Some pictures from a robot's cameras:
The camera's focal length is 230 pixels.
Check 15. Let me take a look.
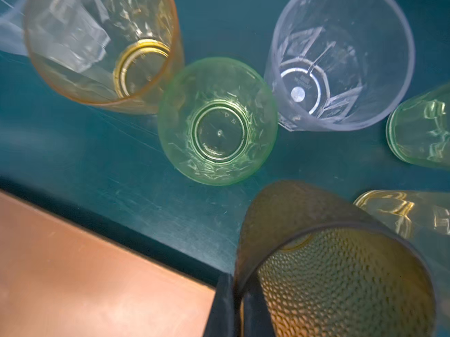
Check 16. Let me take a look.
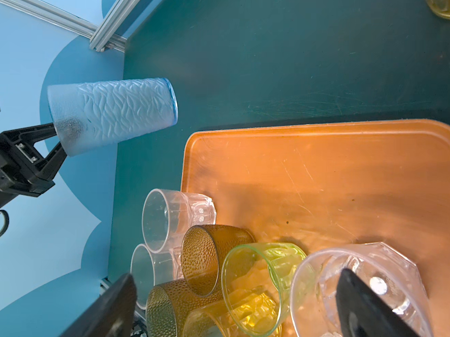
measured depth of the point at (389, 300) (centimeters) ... 20.8
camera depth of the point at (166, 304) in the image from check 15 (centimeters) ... 21.9
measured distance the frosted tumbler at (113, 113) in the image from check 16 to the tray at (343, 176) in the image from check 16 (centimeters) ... 28.9
